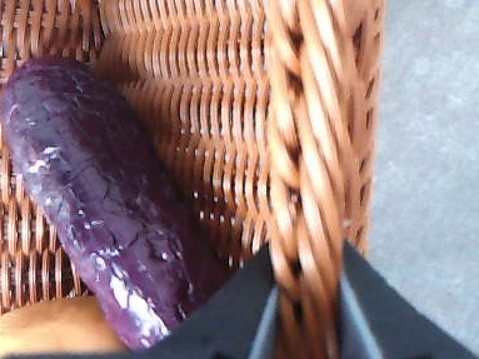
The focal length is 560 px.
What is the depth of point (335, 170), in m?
0.10
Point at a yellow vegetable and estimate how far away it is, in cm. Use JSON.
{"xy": [63, 324], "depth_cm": 19.2}
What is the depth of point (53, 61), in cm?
20.8
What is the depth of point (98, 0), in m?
0.25
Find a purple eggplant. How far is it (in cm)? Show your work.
Pixel: (85, 158)
Edges: (54, 225), (159, 159)
Size in the image = √((159 - 54)² + (225 - 159)²) = 124 px
Physical size ≈ 3.9 cm
Depth = focal length × physical size / size in the image = 560 × 3.9 / 124 = 17.6 cm
